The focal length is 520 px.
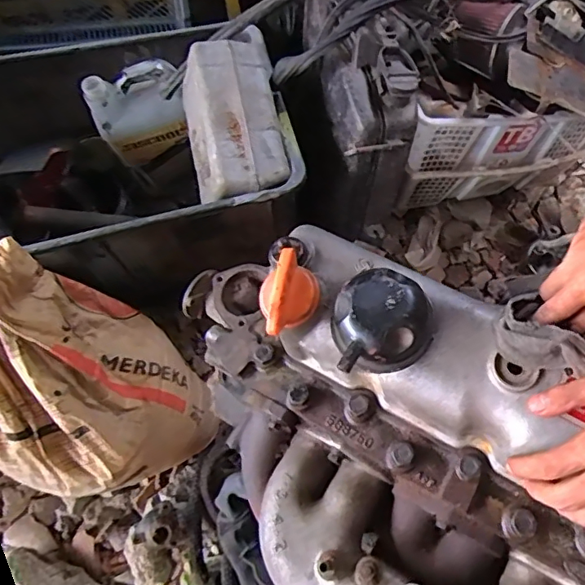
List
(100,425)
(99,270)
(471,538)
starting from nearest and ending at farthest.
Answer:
(471,538), (100,425), (99,270)

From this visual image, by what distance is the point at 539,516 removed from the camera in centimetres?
43.9

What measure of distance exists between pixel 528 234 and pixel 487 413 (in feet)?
2.915

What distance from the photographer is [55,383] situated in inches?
29.36

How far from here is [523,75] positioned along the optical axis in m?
0.839

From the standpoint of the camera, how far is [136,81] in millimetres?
938

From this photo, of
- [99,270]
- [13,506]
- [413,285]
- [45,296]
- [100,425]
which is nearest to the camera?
[413,285]

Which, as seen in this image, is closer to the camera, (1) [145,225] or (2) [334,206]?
(1) [145,225]

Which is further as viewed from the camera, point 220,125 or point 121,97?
point 121,97

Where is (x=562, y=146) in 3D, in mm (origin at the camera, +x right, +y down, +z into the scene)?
(574, -311, 1014)

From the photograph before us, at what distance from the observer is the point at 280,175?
836 mm

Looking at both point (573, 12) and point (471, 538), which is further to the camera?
point (573, 12)

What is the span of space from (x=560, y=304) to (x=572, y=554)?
20.9 cm

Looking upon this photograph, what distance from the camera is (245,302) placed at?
58.8 cm

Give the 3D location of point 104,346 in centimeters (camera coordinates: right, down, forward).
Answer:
(-27.4, 7.5, 84.4)

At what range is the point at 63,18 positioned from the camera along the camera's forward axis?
37.01 inches

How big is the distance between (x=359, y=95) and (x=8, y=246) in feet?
1.726

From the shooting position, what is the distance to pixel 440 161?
0.973m

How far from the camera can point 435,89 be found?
0.927m

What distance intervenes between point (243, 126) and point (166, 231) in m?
0.207

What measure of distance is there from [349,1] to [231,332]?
604mm

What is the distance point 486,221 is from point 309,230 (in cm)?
82.2

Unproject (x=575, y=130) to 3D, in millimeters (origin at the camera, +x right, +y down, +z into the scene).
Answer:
(591, -338, 990)
